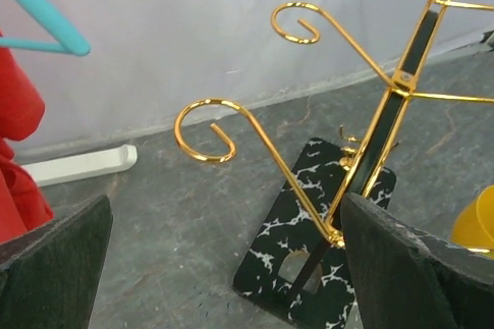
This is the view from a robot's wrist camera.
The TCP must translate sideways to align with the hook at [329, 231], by 6 cm to the right.
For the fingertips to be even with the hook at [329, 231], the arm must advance 3 cm.
